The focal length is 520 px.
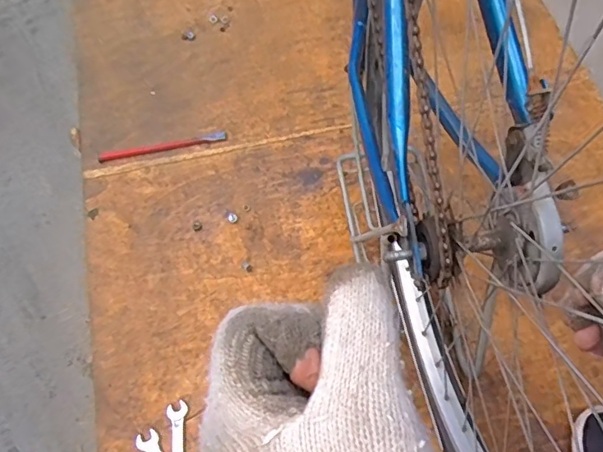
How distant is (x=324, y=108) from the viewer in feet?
3.258

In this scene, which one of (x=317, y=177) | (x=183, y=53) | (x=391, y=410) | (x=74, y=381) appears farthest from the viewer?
(x=183, y=53)

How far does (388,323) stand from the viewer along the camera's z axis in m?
0.195

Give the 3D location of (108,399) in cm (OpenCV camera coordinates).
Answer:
(-28.5, 25.6, 76.0)

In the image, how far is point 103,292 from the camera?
832mm

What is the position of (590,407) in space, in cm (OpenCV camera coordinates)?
(41.0, 25.7, 73.3)

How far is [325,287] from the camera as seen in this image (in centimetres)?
83.1

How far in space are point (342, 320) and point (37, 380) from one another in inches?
29.82

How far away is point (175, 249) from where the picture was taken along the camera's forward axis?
866 mm

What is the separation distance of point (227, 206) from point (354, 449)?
752 mm

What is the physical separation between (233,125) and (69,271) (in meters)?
0.391

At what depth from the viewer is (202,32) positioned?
1082mm

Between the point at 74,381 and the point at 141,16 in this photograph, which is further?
the point at 141,16

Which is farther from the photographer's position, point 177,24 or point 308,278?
point 177,24

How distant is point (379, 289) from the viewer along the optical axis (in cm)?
20.0

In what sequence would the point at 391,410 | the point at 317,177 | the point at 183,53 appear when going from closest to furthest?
the point at 391,410 < the point at 317,177 < the point at 183,53

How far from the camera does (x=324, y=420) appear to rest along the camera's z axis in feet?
0.578

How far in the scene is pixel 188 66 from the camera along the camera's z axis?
1047 mm

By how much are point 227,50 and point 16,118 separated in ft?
1.441

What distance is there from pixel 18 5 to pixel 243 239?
31.51 inches

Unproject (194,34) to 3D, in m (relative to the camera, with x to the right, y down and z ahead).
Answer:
(-0.225, -0.400, 1.081)

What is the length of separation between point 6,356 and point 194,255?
12.85 inches

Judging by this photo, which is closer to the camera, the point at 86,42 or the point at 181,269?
the point at 181,269
